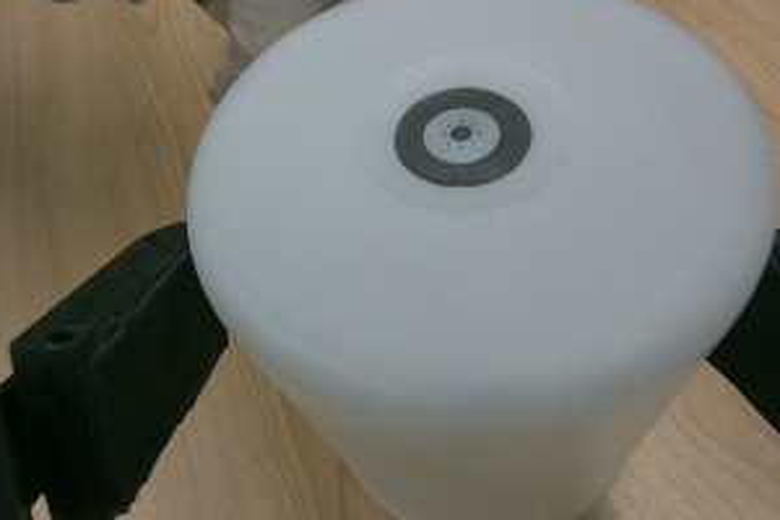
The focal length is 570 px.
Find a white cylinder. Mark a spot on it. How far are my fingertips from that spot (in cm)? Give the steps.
Where the fingertips would meet: at (459, 240), depth ≈ 11.2 cm
White cylinder: at (482, 217), depth ≈ 6.2 cm
Ahead = object depth − fingertip depth = 6.2 − 11.2 = -5.0 cm
Right of the fingertips ≈ -0.1 cm
Down from the fingertips ≈ -0.5 cm
Straight-line distance = √(ahead² + right² + down²) = √((-5.0)² + (-0.1)² + (-0.5)²) = 5.0 cm
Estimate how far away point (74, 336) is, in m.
0.062
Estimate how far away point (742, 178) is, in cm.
6.3
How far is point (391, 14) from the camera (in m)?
0.082
